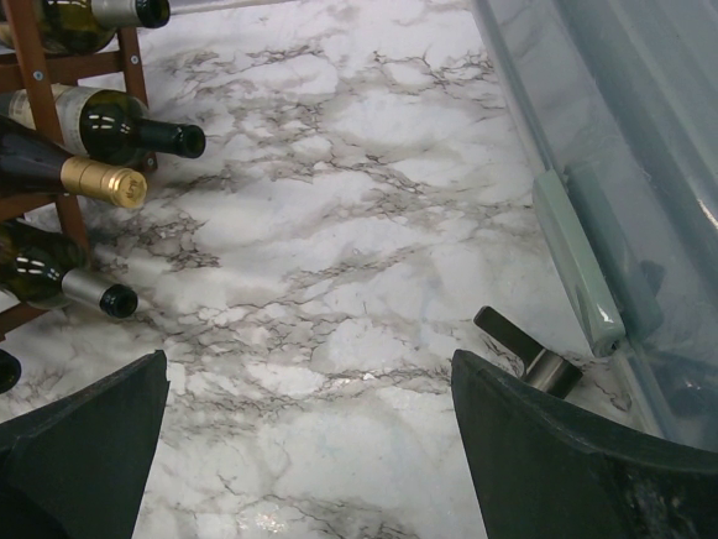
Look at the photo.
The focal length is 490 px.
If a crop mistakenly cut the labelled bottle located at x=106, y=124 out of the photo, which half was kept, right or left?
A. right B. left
A.
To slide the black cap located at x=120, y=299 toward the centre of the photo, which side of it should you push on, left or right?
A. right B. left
B.
